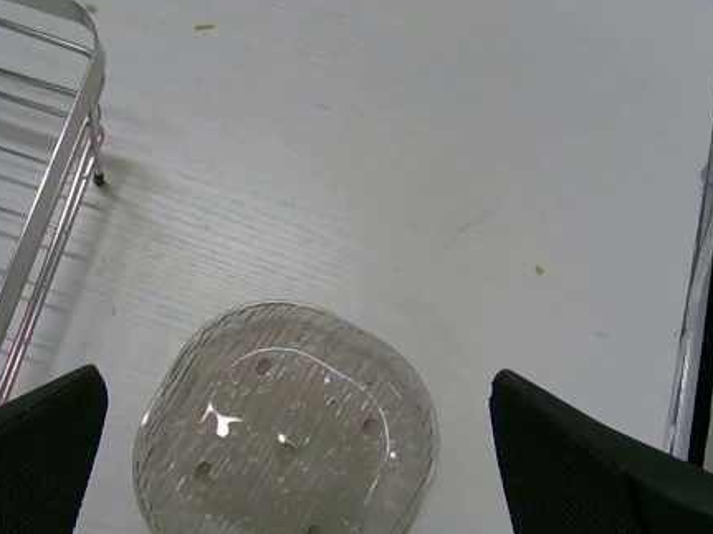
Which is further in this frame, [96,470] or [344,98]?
[344,98]

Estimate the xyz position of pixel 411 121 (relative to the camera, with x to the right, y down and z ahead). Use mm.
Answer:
(32, -87, 397)

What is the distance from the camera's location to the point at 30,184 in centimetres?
35.1

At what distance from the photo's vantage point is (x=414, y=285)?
1.223 ft

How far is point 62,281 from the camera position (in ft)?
1.119

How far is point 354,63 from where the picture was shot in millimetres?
401

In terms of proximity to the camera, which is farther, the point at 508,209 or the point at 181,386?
the point at 508,209

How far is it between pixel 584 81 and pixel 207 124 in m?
0.237

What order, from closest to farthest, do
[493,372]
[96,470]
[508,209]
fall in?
[96,470] < [493,372] < [508,209]

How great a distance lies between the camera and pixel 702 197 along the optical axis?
1.374 feet

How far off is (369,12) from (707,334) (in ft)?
0.949

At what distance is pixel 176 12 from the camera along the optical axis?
390mm

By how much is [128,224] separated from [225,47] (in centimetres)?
12.2

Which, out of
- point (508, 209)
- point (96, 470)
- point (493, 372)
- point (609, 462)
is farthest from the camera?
point (508, 209)

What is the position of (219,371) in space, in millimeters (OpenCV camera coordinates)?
(-73, 56, 340)

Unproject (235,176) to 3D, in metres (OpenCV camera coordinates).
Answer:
(-0.069, -0.052, 0.371)

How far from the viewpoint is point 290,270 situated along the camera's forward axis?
1.192 ft

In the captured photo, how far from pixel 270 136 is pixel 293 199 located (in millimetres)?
40

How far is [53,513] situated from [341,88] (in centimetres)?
32.2

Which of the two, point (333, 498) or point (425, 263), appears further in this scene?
point (425, 263)

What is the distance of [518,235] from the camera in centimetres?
39.1

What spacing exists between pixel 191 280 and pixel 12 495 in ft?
0.843

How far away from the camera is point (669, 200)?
16.25 inches
